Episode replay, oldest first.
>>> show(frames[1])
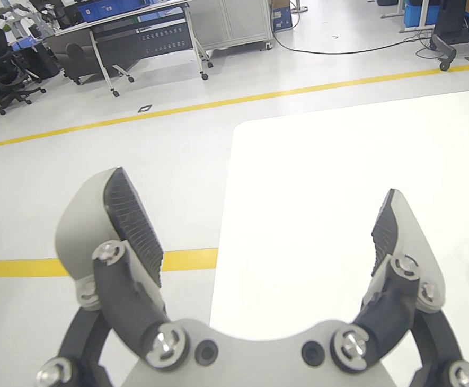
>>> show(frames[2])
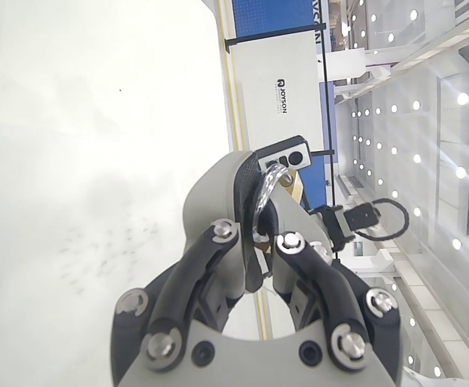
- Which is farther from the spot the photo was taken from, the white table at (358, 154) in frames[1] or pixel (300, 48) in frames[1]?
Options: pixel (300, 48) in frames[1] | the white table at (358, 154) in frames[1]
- pixel (300, 48) in frames[1]
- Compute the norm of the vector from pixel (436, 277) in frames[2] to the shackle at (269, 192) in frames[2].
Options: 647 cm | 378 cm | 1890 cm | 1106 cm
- 647 cm
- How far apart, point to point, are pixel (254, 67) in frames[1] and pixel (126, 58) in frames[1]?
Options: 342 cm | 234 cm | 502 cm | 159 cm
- 159 cm
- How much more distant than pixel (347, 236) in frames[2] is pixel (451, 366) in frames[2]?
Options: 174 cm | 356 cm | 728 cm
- 356 cm
